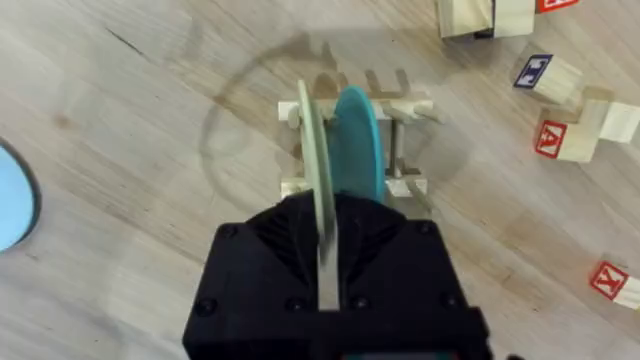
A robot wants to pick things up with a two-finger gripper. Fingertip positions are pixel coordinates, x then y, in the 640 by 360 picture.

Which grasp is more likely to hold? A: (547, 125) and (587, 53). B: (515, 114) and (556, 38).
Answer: B

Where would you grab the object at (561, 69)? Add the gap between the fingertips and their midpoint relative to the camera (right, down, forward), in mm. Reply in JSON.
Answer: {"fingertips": [[524, 116], [560, 42]], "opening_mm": 64, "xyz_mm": [182, -79, 306]}

